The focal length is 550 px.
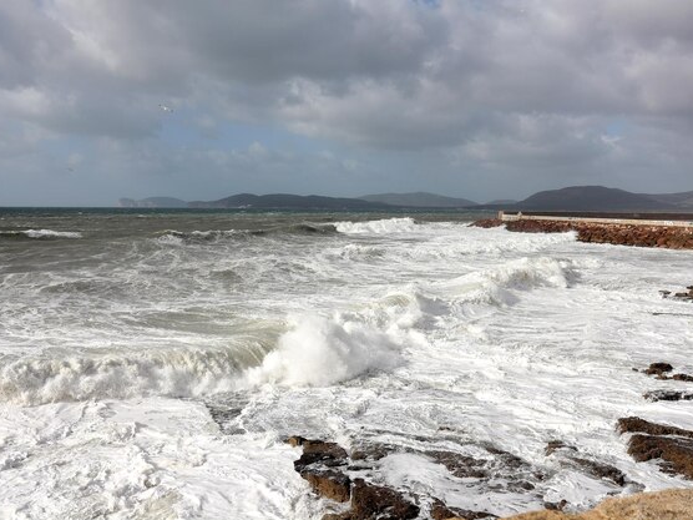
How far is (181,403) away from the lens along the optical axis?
6736 millimetres

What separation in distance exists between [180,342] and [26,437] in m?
3.15

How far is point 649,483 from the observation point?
4.59m

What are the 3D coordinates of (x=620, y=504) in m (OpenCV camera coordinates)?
(1.41, 1.26, 2.78)

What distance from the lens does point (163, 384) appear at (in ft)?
23.7

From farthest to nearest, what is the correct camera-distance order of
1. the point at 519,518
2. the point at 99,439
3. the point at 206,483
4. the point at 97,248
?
the point at 97,248
the point at 99,439
the point at 206,483
the point at 519,518

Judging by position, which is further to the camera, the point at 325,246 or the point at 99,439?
the point at 325,246

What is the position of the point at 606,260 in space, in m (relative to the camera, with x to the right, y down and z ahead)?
(11.38, 0.00, 23.67)

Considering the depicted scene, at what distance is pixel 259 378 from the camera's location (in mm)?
7580

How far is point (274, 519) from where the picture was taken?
419cm

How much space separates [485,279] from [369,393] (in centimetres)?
833

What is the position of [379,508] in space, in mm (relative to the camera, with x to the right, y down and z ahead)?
(252, 1883, 4144)

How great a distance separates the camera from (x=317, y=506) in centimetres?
430

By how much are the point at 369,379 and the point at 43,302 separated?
25.5 ft

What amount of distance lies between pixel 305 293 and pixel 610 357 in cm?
723

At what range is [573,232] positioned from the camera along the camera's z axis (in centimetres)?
4031

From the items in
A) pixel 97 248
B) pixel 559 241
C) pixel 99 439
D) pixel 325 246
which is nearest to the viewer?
pixel 99 439

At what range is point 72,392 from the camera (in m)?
6.79

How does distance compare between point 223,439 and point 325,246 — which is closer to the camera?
point 223,439

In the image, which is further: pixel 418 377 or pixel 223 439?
pixel 418 377

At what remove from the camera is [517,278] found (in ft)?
51.8

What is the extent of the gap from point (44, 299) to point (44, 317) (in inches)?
72.2

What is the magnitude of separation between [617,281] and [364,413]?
13711 mm
